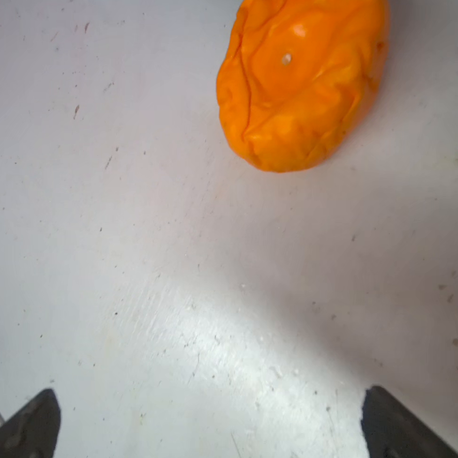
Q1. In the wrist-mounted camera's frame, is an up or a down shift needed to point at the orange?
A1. Up.

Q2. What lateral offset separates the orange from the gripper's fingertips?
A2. Right: 1.3 inches.

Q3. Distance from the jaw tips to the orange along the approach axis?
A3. 2.8 inches.

